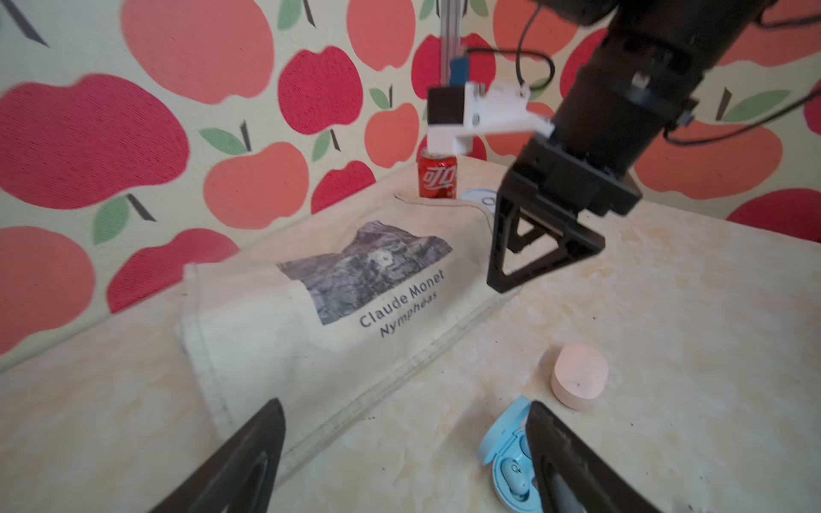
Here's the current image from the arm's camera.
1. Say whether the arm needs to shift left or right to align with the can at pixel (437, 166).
right
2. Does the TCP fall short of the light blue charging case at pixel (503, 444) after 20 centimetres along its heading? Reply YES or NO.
NO
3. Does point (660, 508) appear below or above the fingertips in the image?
below
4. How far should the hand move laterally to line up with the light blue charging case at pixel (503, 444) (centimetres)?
right: 7.6 centimetres
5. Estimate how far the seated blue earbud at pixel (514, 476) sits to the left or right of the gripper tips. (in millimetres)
right: 79 millimetres
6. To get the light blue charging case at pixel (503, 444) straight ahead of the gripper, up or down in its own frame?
down
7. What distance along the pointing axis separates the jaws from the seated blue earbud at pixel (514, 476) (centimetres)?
5.4 centimetres
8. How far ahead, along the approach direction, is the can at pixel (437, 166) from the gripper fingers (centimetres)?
39.2 centimetres
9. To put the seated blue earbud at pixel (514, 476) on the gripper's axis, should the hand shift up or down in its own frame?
down
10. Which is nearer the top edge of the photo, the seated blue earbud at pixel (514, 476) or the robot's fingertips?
the robot's fingertips
